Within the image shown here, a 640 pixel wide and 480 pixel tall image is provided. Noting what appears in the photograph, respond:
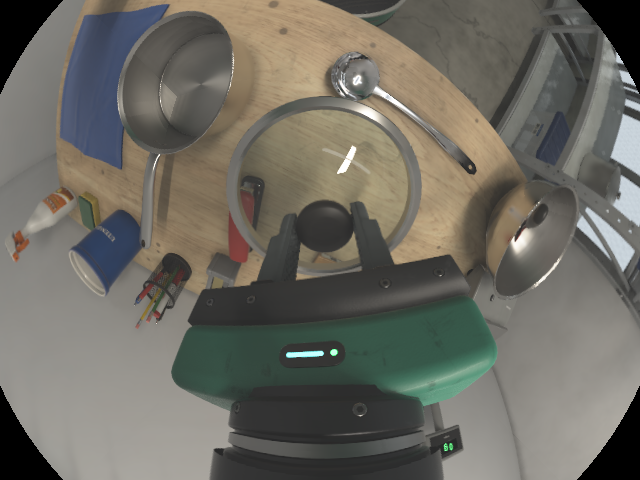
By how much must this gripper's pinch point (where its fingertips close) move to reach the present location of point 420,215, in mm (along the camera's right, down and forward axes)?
(172, -26, 177)

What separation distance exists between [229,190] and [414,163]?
0.532 ft

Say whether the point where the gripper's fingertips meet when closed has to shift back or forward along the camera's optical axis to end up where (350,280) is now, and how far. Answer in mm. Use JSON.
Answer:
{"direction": "back", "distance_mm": 89}

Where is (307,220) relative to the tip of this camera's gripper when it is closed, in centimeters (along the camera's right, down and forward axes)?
(-1.2, 0.4, -2.5)

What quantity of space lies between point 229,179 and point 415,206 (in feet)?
0.56

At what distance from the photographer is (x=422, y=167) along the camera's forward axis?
292 mm

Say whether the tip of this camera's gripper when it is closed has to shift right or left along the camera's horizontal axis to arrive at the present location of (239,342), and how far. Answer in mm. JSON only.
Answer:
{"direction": "left", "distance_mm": 30}

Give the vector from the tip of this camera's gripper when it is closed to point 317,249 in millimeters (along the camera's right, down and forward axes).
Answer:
(-6, 24, -10)

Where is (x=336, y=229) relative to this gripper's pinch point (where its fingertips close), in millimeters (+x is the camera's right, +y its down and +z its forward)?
(7, 10, -21)

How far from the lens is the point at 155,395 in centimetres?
24.5

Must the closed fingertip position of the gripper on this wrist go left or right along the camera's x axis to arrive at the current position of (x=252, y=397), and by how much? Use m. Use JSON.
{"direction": "left", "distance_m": 0.022}

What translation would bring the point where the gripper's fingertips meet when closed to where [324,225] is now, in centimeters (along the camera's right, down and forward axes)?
(-0.1, 0.7, -2.3)

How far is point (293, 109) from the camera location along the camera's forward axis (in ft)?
0.44

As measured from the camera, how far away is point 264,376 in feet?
0.16

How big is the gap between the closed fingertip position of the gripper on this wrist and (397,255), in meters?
0.28

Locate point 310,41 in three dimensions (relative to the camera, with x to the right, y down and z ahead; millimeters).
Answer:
(-12, -261, 192)

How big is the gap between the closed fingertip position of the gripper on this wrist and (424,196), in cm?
23.9

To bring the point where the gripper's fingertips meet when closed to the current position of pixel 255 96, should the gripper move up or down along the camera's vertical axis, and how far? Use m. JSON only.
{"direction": "up", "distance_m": 0.181}

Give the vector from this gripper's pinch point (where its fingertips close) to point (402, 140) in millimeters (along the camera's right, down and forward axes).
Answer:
(62, -63, -17)

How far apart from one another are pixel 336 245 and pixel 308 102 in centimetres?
10.8
